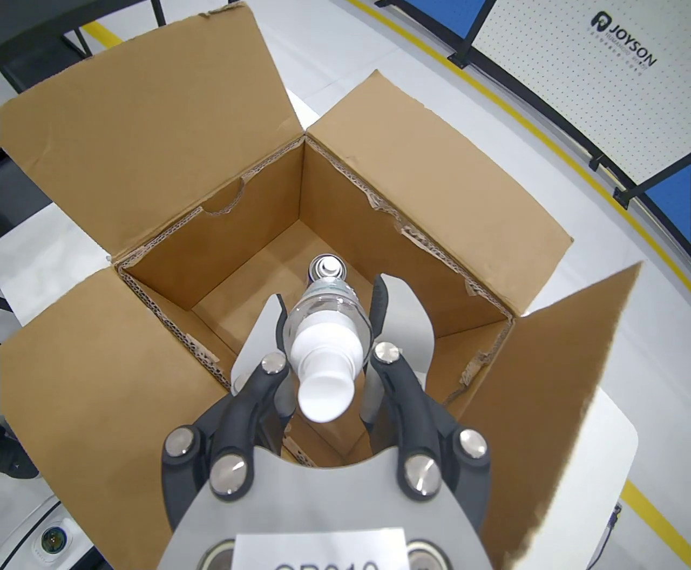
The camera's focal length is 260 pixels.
As far as I can tell, the open brown cardboard box at 161,135 is 205 millimetres from the camera.
Of pixel 82,251 and pixel 194,233, the one with the larger depth is pixel 82,251.
The distance from the camera to pixel 272,130 is 263 millimetres.
Pixel 500,35 sits deeper in the scene than pixel 611,406, by 1135 millimetres.
In this image, the depth of pixel 422,47 is roughly 1789 millimetres.
The distance from the camera to pixel 461,375 comes out to 247 millimetres.
Measured point to point, pixel 82,251 and the open brown cardboard box at 161,135 are 241 millimetres apart.
